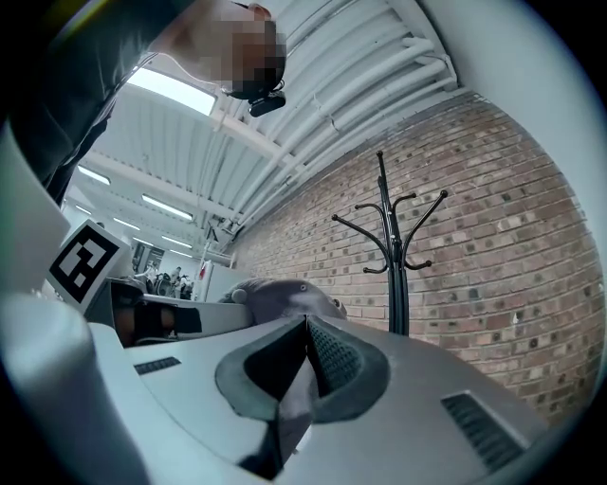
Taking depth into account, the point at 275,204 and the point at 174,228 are 312 cm apart.
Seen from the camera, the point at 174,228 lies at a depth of 299 cm.
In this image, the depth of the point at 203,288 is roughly 130 cm.
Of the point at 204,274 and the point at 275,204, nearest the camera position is the point at 204,274.
